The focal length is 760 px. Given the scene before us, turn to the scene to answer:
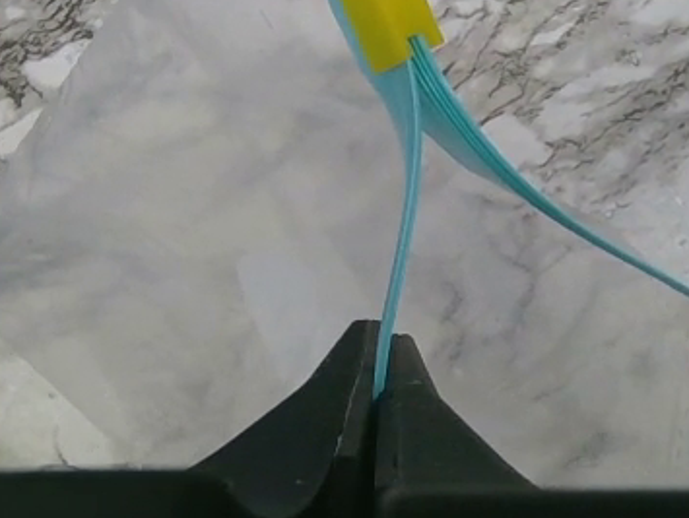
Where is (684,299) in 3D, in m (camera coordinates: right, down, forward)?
(0.159, 0.019, 0.344)

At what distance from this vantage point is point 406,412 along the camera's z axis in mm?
98

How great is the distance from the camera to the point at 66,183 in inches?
13.44

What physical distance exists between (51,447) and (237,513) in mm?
350

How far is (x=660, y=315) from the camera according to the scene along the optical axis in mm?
345

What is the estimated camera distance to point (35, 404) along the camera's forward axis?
0.356 meters

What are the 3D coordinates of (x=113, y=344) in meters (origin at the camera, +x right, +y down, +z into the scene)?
(-0.103, 0.038, 0.351)

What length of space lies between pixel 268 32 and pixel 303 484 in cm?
28.4

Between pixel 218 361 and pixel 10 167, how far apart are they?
0.404 feet

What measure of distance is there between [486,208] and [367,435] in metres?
0.258

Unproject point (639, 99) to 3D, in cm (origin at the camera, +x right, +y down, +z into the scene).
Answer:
(13.3, -7.2, 33.2)

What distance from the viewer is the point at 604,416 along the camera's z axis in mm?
352

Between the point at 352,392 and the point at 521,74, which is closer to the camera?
the point at 352,392

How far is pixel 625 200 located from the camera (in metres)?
0.338

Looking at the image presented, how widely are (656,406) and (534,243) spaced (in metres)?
0.100

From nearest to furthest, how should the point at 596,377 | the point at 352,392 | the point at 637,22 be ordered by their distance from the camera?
the point at 352,392 < the point at 637,22 < the point at 596,377

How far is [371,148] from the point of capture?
1.105ft

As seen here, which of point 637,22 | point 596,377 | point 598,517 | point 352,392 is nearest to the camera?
point 598,517

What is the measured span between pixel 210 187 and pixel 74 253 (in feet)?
0.219

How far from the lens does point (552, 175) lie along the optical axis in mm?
337

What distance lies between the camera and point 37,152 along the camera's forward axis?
0.340 metres

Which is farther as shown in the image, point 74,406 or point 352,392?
point 74,406

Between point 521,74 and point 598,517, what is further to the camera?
point 521,74
